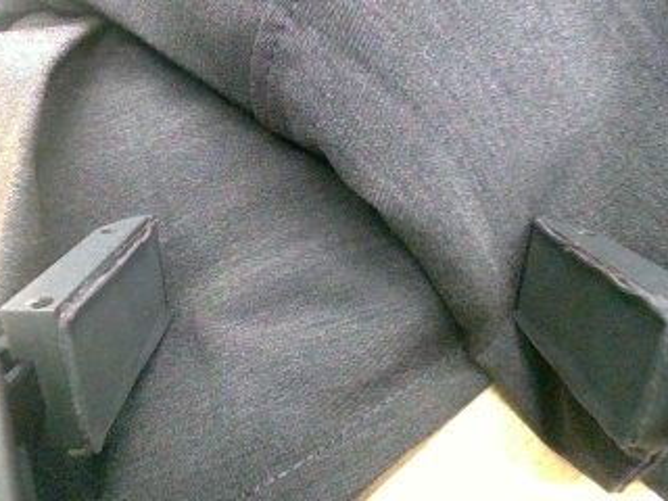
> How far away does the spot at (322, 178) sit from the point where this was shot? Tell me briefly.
Around 10.9 centimetres.
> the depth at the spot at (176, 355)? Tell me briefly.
9.6 centimetres.
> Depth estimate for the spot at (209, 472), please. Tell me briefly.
It's roughly 8.7 centimetres from the lens.
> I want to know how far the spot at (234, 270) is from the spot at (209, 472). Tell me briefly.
About 4.1 centimetres, straight-line.
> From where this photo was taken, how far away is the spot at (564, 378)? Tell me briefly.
Roughly 8.9 centimetres from the viewpoint.
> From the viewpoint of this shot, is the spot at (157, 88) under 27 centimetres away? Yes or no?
yes
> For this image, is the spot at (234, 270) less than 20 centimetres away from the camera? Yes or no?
yes
